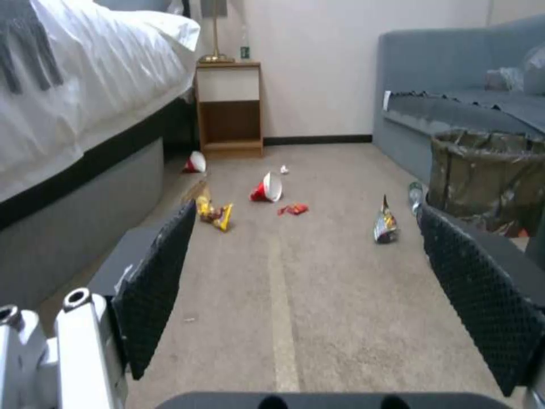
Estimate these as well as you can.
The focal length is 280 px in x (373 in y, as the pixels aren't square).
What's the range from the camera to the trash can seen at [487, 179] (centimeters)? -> 56.0
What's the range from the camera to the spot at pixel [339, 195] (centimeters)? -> 116.5
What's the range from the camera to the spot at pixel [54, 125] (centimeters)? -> 53.8
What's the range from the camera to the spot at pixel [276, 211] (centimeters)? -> 104.0
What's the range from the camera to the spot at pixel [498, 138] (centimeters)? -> 71.1
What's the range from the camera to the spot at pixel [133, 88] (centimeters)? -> 85.9
